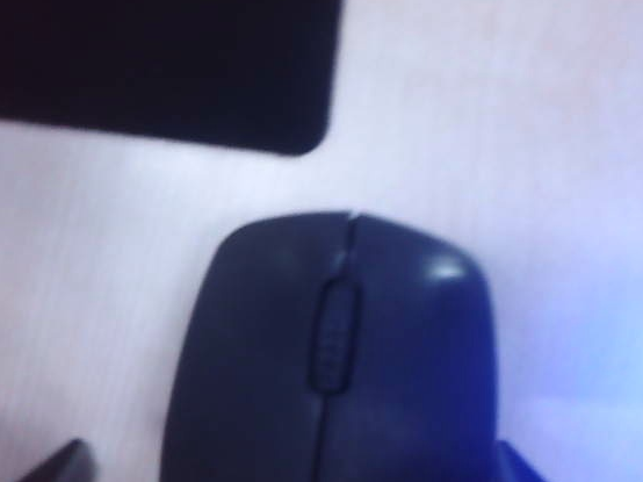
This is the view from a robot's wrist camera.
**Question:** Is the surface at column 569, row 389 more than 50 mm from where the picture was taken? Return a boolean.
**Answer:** true

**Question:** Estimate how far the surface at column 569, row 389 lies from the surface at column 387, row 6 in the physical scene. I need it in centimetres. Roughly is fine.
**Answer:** 9 cm

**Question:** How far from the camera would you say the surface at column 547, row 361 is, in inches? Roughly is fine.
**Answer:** 4 in

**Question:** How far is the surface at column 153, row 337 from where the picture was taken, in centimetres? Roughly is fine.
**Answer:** 12 cm

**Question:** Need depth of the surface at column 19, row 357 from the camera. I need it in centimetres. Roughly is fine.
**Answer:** 13 cm

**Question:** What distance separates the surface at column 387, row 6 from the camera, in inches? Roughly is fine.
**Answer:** 4 in

